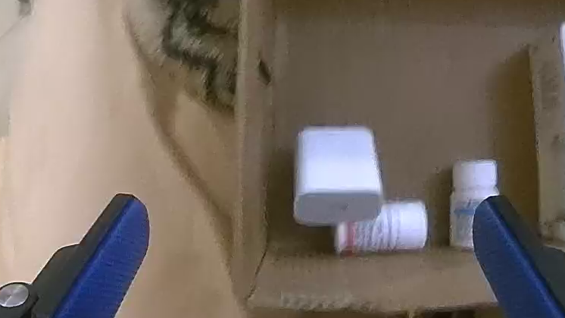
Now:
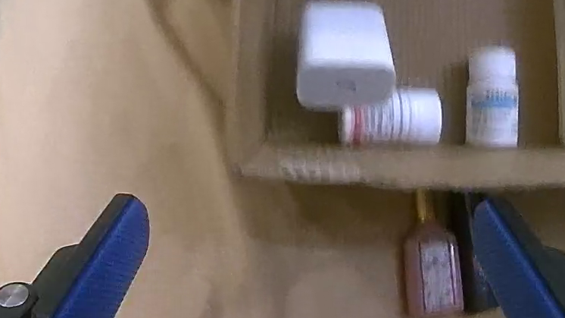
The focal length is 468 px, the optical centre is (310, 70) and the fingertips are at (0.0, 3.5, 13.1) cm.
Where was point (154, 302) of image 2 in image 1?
out of view
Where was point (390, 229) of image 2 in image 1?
out of view
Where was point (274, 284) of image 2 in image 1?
out of view
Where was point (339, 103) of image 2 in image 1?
[333, 221]
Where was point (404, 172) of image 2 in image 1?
[390, 295]
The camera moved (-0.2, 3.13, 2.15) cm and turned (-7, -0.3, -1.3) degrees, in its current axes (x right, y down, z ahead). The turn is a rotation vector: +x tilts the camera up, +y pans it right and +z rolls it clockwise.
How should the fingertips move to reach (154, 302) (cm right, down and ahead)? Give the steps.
Match in image 1: out of view, so can't triangulate
Depth ≈ 19.4 cm
Right of the camera ≈ -7.4 cm
Down from the camera ≈ 11.0 cm
From the fingertips = (right, down, depth) − fingertips = (-7.4, 11.0, 19.4) − (0.0, 3.5, 13.1) = (-7.4, 7.5, 6.3) cm
Is that point where the fingertips would close? no
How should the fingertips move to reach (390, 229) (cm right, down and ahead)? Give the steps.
Match in image 1: out of view, so can't triangulate
Depth ≈ 21.2 cm
Right of the camera ≈ 3.8 cm
Down from the camera ≈ 7.6 cm
From the fingertips = (right, down, depth) − fingertips = (3.8, 7.6, 21.2) − (0.0, 3.5, 13.1) = (3.8, 4.1, 8.1) cm
Is that point where the fingertips would close? no
